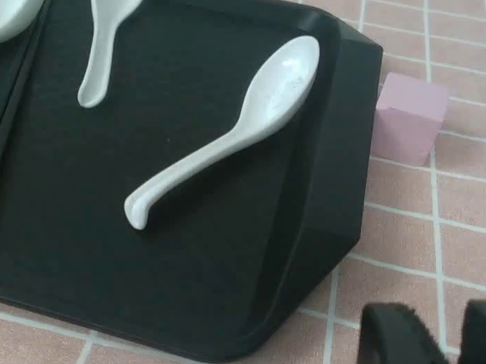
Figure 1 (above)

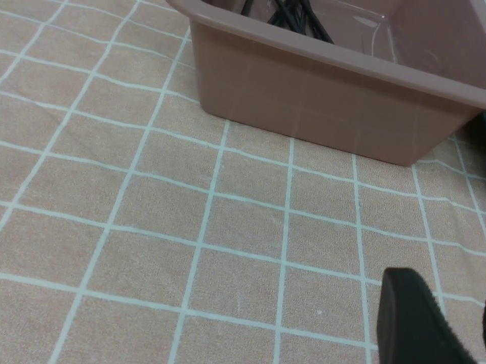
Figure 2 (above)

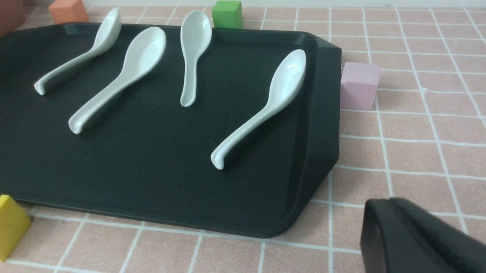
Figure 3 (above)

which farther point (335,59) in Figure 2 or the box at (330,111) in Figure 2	The box at (330,111) in Figure 2.
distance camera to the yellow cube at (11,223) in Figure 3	27.0 centimetres.
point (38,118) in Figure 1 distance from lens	35.7 centimetres.
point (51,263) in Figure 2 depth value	21.5 centimetres.
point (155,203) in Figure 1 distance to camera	32.0 centimetres.
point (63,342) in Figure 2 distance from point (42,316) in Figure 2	1.5 centimetres.
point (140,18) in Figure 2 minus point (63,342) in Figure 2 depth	16.7 centimetres.
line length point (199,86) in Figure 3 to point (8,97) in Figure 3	22.6 centimetres.
